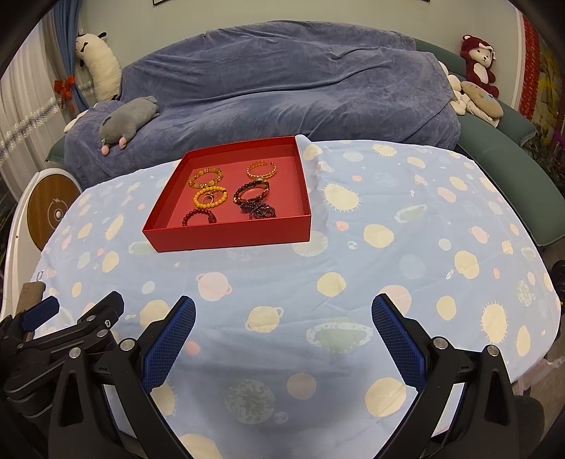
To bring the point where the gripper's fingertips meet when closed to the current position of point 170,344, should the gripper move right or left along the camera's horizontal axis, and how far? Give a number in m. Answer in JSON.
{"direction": "left", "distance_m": 0.052}

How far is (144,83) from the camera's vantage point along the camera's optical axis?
999 millimetres

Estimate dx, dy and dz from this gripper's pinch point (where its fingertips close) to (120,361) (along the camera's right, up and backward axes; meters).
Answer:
(-0.061, -0.009, 0.076)

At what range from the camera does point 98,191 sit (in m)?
0.473

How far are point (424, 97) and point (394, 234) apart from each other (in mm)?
1098

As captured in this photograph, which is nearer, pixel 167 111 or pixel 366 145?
pixel 366 145

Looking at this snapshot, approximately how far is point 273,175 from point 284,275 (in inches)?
8.52

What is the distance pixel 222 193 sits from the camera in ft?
1.254

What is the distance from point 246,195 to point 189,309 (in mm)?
292

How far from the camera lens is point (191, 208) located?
364 mm

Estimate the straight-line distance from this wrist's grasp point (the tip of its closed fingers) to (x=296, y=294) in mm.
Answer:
124

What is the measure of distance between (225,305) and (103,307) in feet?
0.505

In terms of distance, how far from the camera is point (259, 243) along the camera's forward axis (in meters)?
0.296

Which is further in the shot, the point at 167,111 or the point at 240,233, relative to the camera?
the point at 167,111

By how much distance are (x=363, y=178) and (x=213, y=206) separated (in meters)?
0.278

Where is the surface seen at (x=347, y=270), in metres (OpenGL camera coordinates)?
(0.080, -0.041, -0.263)

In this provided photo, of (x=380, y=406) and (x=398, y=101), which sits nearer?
(x=380, y=406)

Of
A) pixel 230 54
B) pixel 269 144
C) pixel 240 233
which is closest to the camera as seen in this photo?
pixel 240 233

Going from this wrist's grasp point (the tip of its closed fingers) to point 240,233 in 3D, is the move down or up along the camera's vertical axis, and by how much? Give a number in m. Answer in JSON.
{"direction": "up", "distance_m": 0.041}

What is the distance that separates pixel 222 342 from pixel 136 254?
0.217 metres

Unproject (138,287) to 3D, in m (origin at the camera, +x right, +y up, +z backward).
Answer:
(-0.213, -0.073, -0.265)

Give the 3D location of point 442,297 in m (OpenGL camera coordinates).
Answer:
(0.204, -0.077, -0.220)

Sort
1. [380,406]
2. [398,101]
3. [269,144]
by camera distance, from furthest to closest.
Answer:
[398,101] → [269,144] → [380,406]

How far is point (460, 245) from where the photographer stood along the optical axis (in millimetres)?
265

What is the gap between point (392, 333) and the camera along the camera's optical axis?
0.086m

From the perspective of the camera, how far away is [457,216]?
1.001 feet

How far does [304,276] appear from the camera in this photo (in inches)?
10.35
